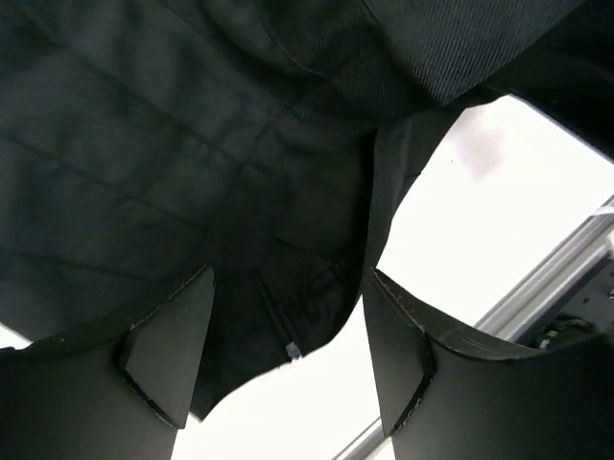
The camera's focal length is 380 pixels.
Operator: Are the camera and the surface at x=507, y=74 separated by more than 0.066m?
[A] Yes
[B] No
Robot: A
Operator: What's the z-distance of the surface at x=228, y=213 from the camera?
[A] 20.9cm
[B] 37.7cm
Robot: A
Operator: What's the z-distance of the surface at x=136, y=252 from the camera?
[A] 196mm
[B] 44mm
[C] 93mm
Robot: A
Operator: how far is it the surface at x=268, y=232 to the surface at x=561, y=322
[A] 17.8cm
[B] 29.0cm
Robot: B
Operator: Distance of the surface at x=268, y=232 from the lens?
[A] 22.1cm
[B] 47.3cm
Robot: A
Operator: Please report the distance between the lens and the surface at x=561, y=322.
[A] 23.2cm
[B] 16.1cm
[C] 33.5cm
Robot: C
